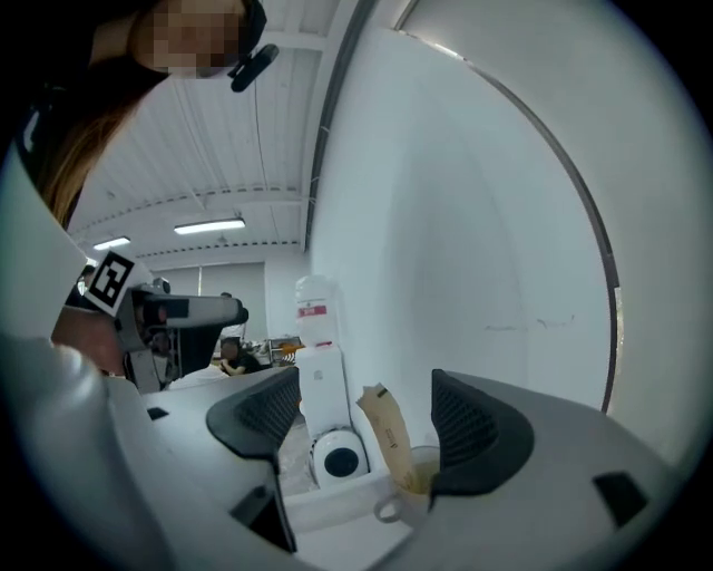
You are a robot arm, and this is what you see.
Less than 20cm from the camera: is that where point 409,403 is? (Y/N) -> N.
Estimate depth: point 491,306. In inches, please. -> 7.6
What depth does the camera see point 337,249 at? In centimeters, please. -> 112.8
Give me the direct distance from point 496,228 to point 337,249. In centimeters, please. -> 101.9
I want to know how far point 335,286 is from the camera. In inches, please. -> 47.5
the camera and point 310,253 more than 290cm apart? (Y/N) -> Y.
